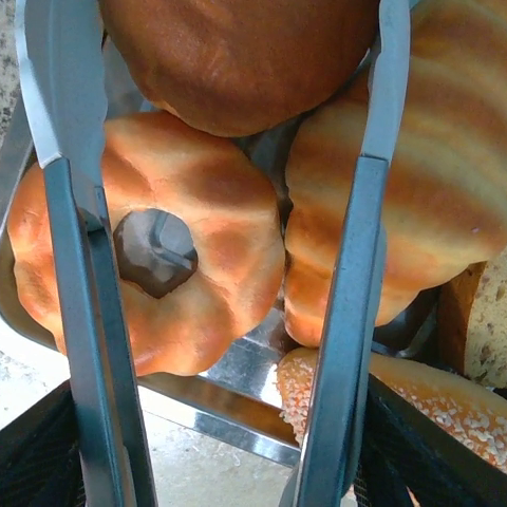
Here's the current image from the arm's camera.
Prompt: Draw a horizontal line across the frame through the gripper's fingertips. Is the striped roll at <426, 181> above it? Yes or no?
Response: Yes.

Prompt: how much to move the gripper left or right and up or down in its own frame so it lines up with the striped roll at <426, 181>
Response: Go 6.1 cm to the right and 3.5 cm up.

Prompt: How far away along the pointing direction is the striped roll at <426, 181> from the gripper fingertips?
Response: Around 4.9 cm to go.

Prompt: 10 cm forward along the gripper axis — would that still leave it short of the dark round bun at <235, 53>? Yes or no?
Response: No

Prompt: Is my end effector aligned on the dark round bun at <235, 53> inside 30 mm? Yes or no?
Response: No

